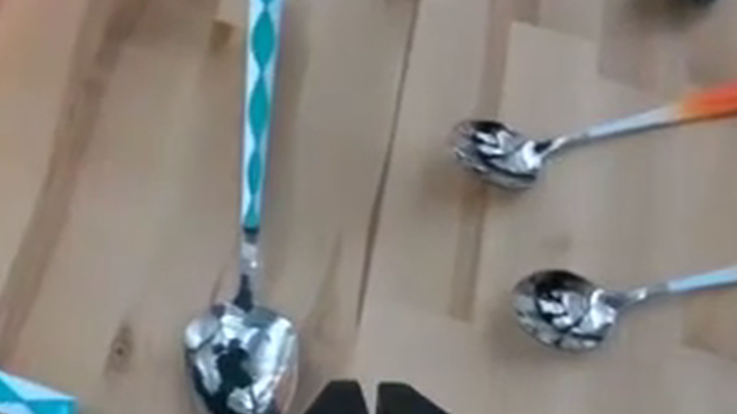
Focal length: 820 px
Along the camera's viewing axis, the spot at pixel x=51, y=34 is 34.0 cm out.
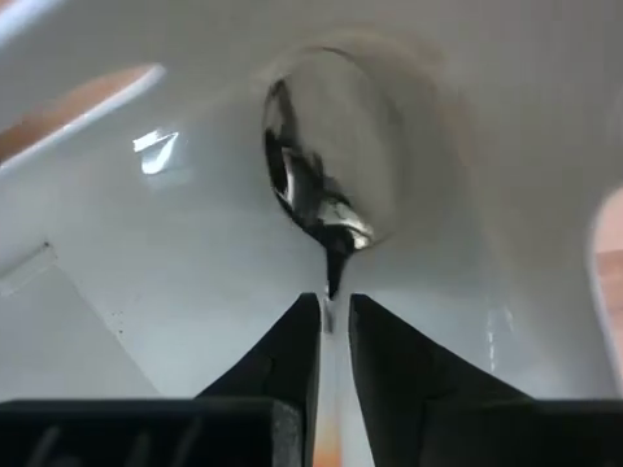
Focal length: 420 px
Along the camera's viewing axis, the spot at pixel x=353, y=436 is 14.6 cm out.
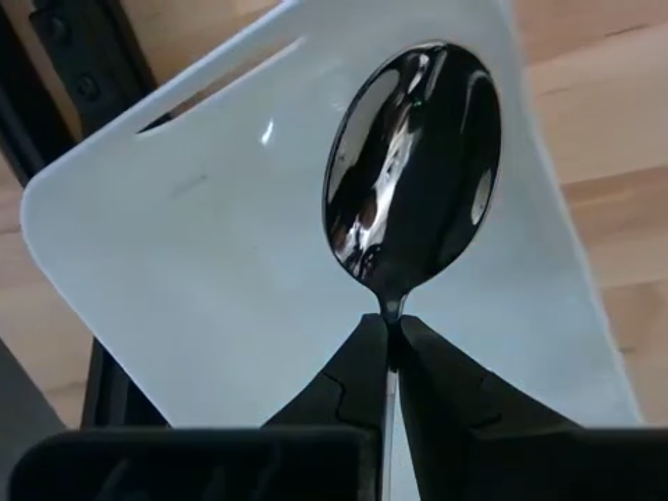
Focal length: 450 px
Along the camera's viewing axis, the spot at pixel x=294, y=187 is 19.4 cm out.
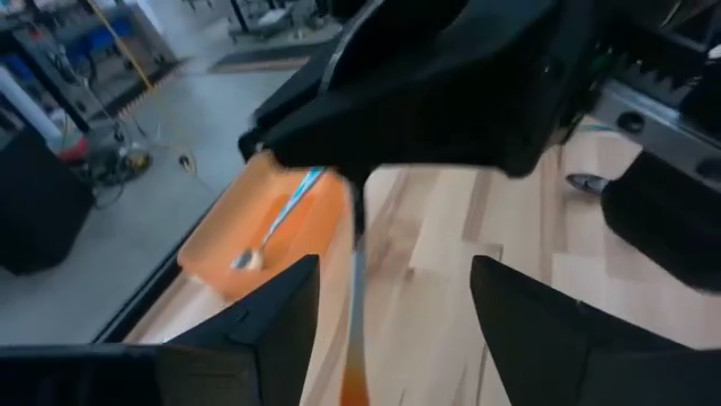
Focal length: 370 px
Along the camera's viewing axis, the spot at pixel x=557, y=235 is 35.7 cm out.
